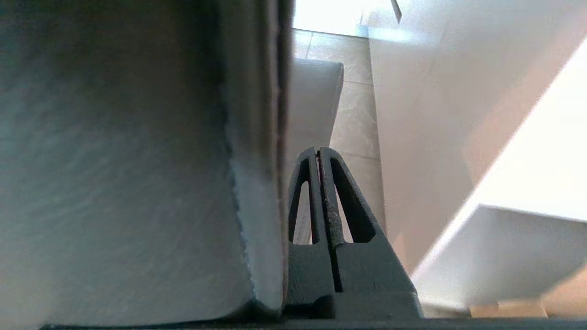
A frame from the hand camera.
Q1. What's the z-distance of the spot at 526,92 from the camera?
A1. 34.5 centimeters.

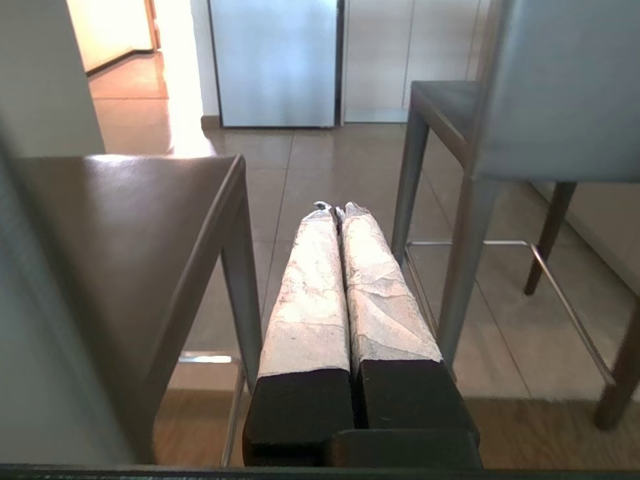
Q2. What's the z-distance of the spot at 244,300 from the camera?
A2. 65.4 centimeters.

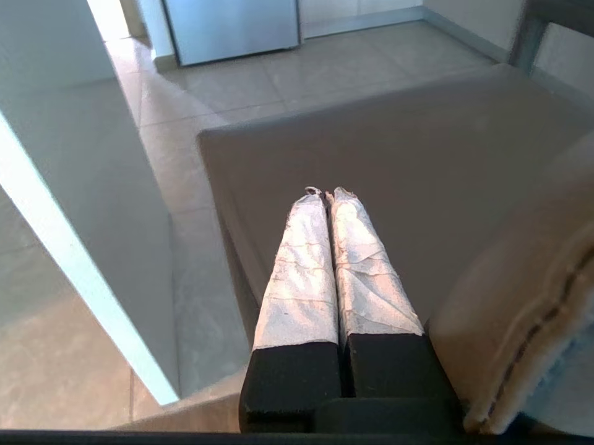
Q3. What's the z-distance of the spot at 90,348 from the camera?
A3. 91.8 centimeters.

